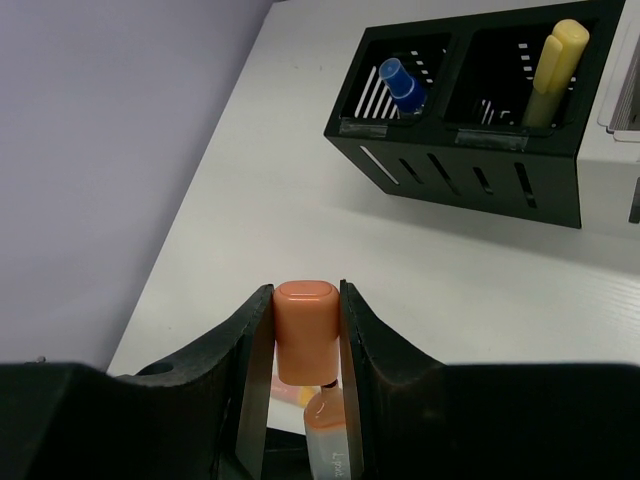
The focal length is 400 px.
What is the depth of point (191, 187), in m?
0.648
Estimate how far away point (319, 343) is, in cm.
14.0
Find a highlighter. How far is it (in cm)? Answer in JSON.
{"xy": [567, 40], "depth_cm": 23.6}
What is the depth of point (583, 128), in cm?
22.1
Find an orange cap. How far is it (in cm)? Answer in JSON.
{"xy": [305, 304], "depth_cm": 13.3}
